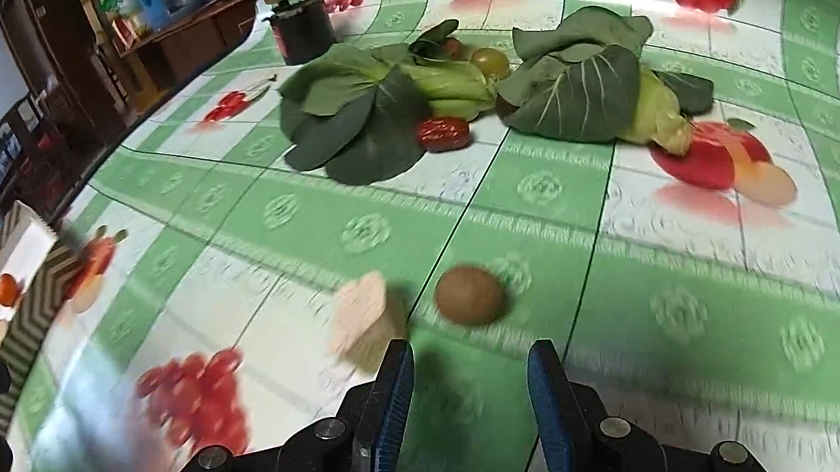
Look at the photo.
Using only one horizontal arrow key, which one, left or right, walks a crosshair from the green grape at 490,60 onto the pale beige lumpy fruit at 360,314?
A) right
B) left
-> B
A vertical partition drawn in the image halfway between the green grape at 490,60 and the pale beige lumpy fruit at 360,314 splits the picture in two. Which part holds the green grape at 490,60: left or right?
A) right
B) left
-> A
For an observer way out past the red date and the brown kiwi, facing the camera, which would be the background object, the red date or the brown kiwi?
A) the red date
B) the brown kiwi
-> B
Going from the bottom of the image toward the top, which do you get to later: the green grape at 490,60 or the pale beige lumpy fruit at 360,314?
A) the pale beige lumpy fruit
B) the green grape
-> B
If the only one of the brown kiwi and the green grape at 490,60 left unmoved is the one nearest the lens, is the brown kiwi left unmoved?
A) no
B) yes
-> B
